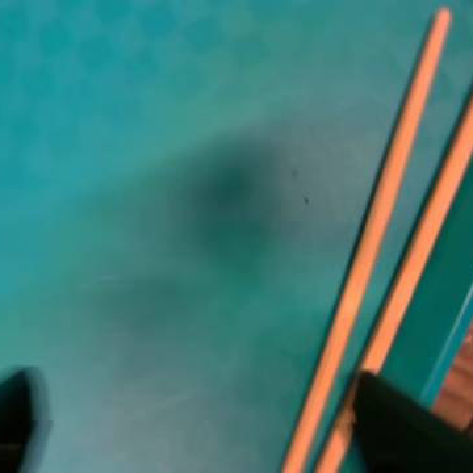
### pointing at the teal tray located at column 75, row 170: required horizontal and vertical move
Measure in cm. A rough figure will do. Use signs: + is left and up.
(5, 3)

### Along the viewing direction, how far away is the teal tray located at column 75, row 170, in cm? A rough figure will do.
16

